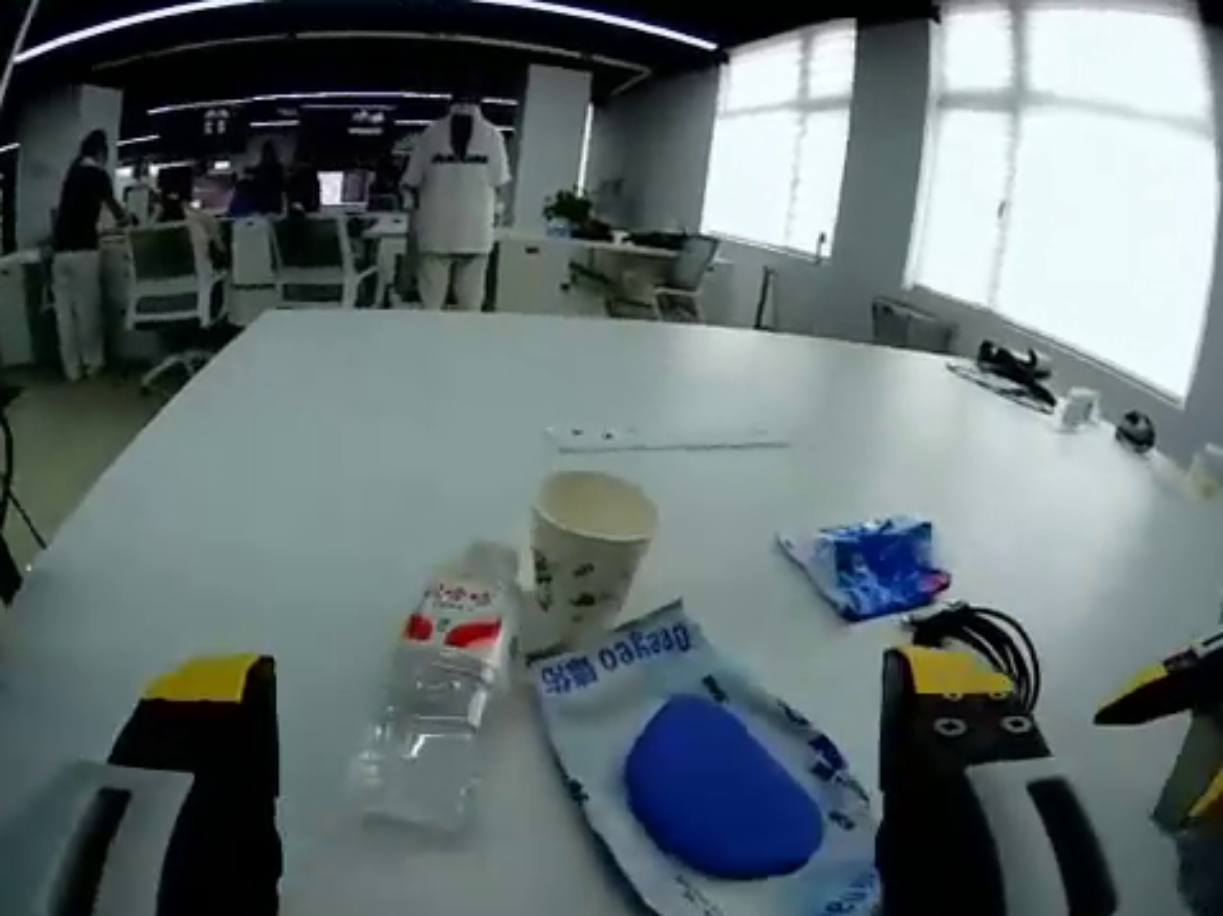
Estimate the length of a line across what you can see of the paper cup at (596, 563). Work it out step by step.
Physical size ≈ 5.4 cm
Edges: (534, 559), (636, 567)
Size in the image = √((636 − 534)² + (567 − 559)²) = 102 px
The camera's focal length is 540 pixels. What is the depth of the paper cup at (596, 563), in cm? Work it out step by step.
Distance from the camera = focal length × physical size ÷ size in the image = 540 × 5.4 ÷ 102 = 28.6 cm
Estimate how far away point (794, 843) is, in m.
0.166
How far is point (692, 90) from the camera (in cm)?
454.1
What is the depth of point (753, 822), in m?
0.177
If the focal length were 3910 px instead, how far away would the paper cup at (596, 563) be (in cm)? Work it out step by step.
Distance from the camera = focal length × physical size ÷ size in the image = 3910 × 5.4 ÷ 102 = 207.0 cm
